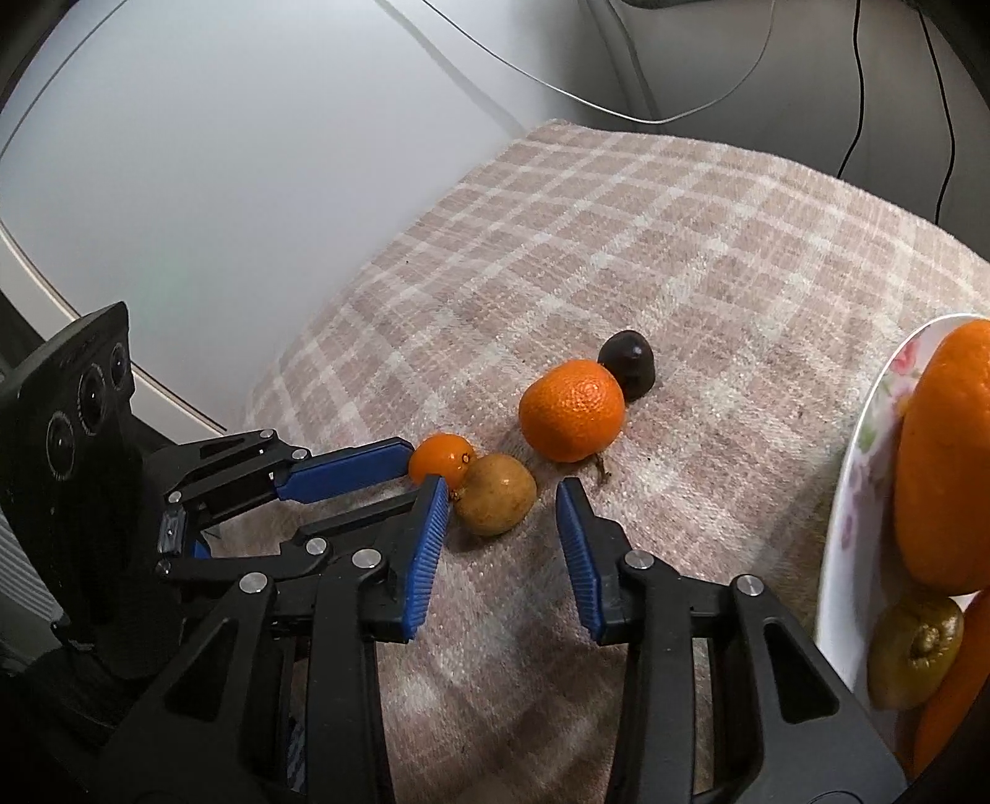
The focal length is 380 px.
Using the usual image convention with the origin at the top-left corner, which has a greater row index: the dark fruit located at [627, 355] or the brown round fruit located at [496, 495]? The brown round fruit.
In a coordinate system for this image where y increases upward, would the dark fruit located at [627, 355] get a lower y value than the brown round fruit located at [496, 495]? No.
